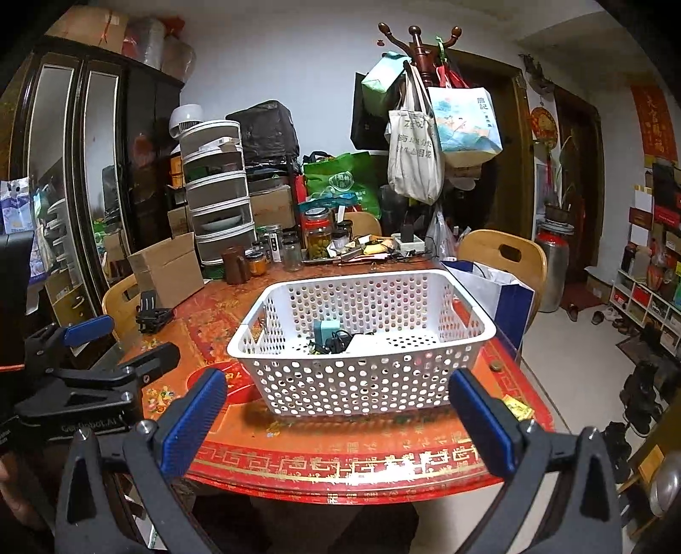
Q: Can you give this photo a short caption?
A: Black gripper arms with blue pads face a white plastic basket on a red table in a cluttered room.
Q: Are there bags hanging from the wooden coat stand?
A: Yes, several bags.
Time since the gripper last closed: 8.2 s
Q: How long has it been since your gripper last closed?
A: My gripper last closed 8.2 seconds ago.
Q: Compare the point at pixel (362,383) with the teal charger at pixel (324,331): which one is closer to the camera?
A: the point at pixel (362,383)
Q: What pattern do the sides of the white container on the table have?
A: Rows of small holes
